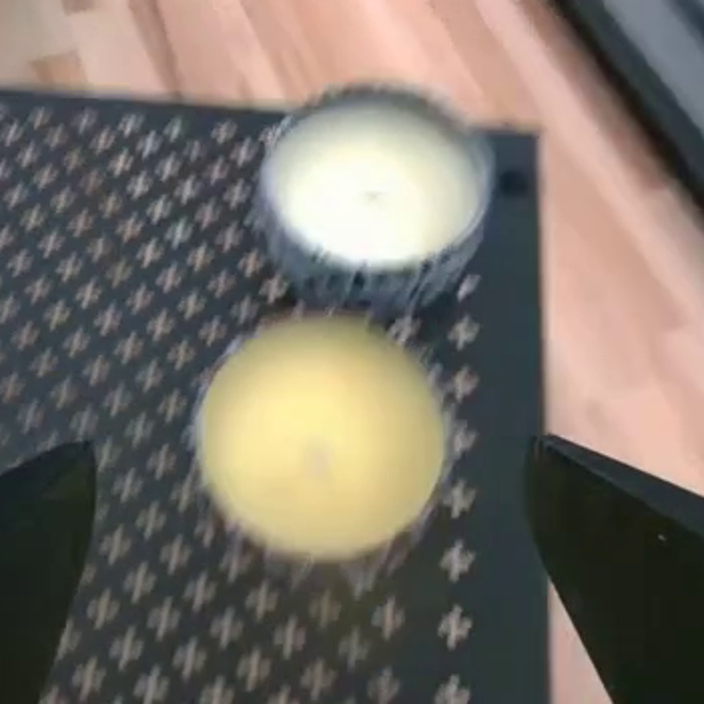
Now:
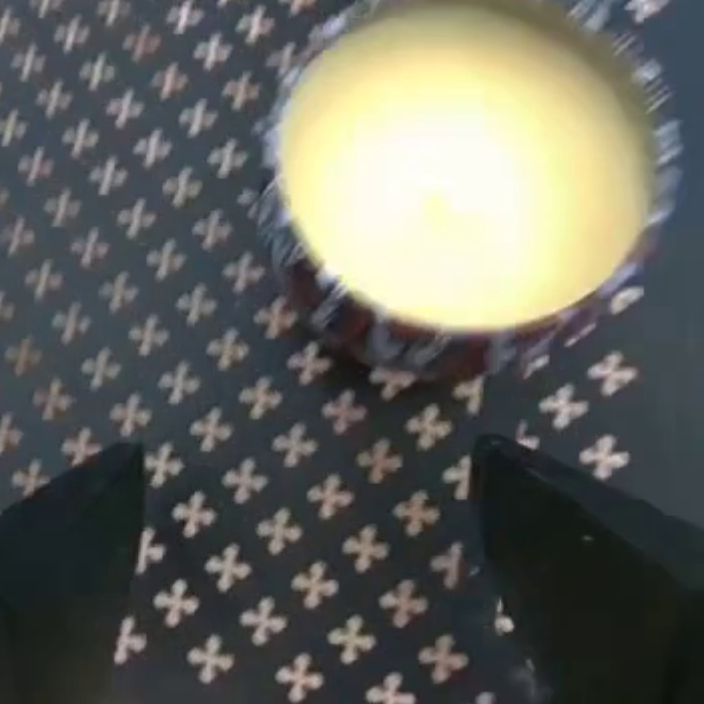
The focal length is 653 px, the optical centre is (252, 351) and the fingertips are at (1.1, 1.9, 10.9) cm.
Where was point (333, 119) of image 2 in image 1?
[237, 416]
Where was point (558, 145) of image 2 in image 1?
[386, 422]
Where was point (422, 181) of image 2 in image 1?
[298, 450]
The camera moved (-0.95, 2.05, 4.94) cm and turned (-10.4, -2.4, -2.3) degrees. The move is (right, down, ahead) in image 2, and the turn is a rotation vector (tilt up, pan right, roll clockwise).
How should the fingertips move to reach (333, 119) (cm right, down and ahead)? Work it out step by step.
Same point in image 1: (237, 416)
Lens distortion: small
With the camera's turn undone = (237, 416) rotated by (10.4, 2.4, 2.3) degrees = (264, 297)
Shift in y = 297 - 119 = 178 px
Pixels from centre = 297 - 351 = -54 px
Depth = (focal length · move down - pixels from centre · move ahead) / shift = (653 · 2.05 - (-54) · 4.94) / 178 = (1338.65 - (-266.76)) / 178 = 1605.41 / 178 = 9.0 cm
Right of the camera = (x - centre x) · depth / focal length = (333 - 252) · 9.0 / 653 = 1.1 cm
Down from the camera = (y - centre y) · depth / focal length = (119 - 351) · 9.0 / 653 = -3.2 cm
Offset = (right, down, depth) - fingertips = (1.1, -3.2, 9.0) - (1.1, 1.9, 10.9) = (0.0, -5.1, -1.9) cm
Between the fingers? no
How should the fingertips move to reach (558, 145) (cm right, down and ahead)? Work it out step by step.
Same point in image 1: (386, 422)
Lens distortion: small
With the camera's turn undone = (386, 422) rotated by (10.4, 2.4, 2.3) degrees = (414, 309)
Shift in y = 309 - 145 = 164 px
Pixels from centre = 309 - 351 = -42 px
Depth = (focal length · move down - pixels from centre · move ahead) / shift = (653 · 2.05 - (-42) · 4.94) / 164 = (1338.65 - (-207.48)) / 164 = 1546.13 / 164 = 9.4 cm
Right of the camera = (x - centre x) · depth / focal length = (558 - 252) · 9.4 / 653 = 4.4 cm
Down from the camera = (y - centre y) · depth / focal length = (145 - 351) · 9.4 / 653 = -3.0 cm
Offset = (right, down, depth) - fingertips = (4.4, -3.0, 9.4) - (1.1, 1.9, 10.9) = (3.3, -4.9, -1.5) cm
Between the fingers? no
